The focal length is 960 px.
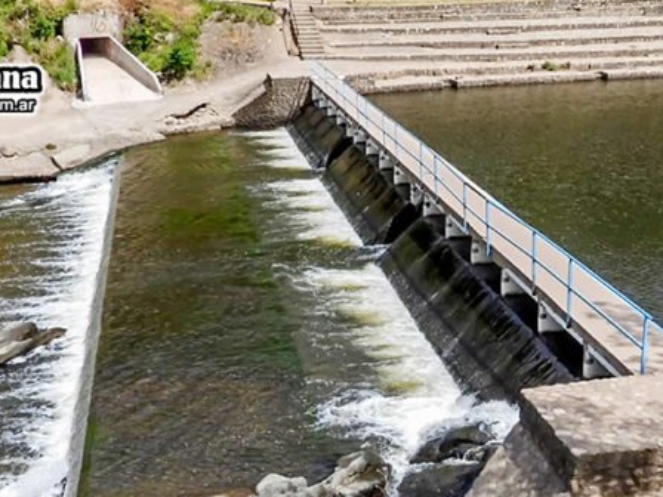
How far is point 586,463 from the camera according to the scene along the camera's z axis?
29.2ft

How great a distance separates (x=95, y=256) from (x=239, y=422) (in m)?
9.67

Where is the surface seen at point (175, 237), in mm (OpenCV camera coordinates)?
(-3545, -233, 22204)

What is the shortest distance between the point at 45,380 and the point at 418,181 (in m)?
8.66

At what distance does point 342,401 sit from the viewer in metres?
14.2

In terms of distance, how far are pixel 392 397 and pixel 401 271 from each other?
480 centimetres

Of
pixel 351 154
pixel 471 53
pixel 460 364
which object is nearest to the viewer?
pixel 460 364

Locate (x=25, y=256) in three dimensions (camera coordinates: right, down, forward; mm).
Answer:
(-7006, 214, 22555)

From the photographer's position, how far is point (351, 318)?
1717 cm

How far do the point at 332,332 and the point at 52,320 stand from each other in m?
5.70

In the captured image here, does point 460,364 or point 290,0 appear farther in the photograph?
point 290,0

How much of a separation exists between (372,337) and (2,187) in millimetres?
16532

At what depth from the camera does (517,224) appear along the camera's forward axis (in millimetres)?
16914

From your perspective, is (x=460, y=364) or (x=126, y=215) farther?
(x=126, y=215)

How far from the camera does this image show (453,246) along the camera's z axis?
17631 mm

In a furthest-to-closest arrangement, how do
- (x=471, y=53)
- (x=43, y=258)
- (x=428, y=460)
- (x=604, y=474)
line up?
1. (x=471, y=53)
2. (x=43, y=258)
3. (x=428, y=460)
4. (x=604, y=474)

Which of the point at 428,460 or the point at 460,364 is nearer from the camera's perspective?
the point at 428,460

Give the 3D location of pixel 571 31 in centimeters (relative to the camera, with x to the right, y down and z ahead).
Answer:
(1164, -1044, 4628)

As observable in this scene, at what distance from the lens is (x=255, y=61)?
40.4 m

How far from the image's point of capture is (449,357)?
49.7ft

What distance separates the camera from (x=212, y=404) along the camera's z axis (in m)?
14.4

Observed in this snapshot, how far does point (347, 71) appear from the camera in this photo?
131 feet

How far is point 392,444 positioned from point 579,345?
2.98m
